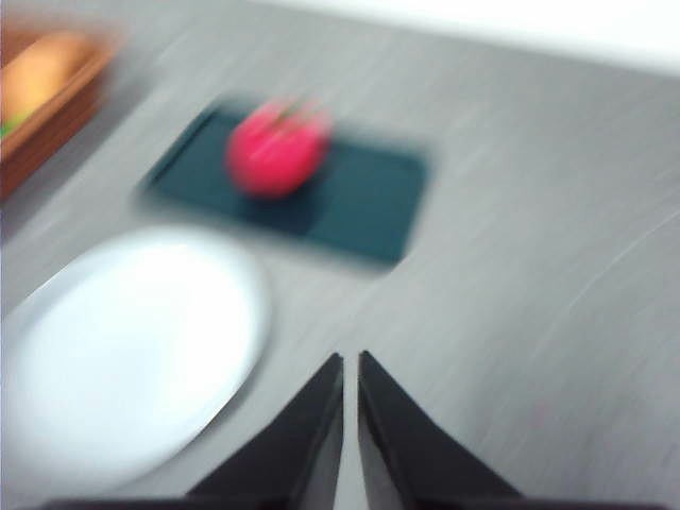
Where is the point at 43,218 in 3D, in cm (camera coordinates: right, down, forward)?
(-28.5, -3.3, 44.9)

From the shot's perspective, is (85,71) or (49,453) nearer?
(49,453)

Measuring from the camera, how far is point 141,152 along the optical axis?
0.511m

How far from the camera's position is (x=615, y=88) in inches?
24.27

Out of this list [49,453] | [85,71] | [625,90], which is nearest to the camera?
[49,453]

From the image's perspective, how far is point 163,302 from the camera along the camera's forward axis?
1.284 ft

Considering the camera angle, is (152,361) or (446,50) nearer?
(152,361)

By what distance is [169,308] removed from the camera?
388 mm

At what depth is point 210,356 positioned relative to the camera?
0.363 meters

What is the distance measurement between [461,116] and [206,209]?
319mm

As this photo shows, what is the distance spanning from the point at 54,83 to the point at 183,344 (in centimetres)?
30.7

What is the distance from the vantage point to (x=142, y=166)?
0.498 meters

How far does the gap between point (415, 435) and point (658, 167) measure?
0.568 metres

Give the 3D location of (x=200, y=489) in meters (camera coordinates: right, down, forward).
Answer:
(-0.021, 0.033, 0.068)

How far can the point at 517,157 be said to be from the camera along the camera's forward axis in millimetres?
530

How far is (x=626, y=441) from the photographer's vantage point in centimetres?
33.9

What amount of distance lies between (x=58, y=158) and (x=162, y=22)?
290 millimetres

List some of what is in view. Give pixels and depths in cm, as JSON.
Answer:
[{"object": "tray", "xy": [361, 202], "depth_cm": 47.1}, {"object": "tomato", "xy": [276, 153], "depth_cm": 41.8}, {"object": "plate", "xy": [117, 351], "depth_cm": 36.4}]
